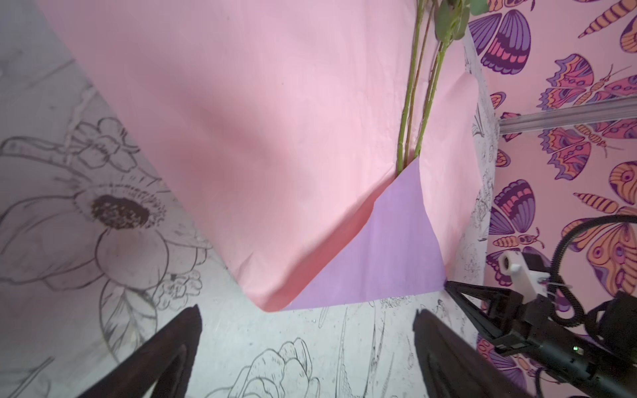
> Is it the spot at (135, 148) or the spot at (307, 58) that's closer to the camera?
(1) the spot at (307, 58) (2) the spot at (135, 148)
(2)
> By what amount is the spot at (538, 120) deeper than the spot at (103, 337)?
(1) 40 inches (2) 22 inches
(2)
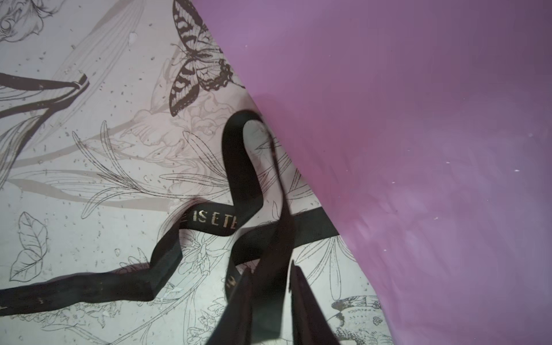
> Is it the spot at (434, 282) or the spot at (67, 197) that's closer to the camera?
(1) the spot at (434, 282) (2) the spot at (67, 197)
(1)
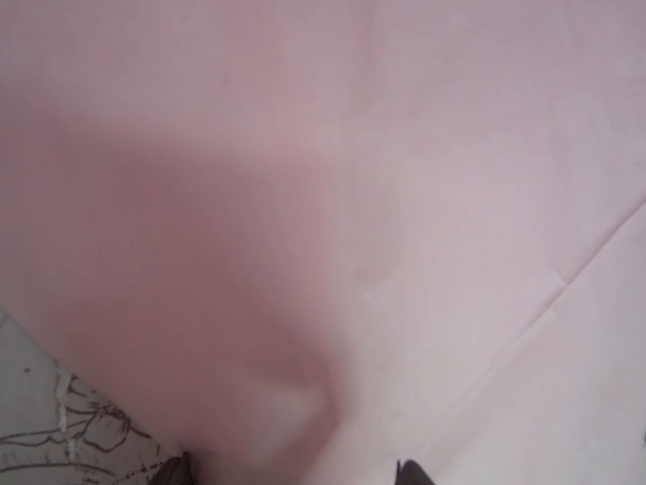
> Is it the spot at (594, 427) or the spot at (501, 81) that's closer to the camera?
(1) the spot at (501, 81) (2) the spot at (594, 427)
(1)
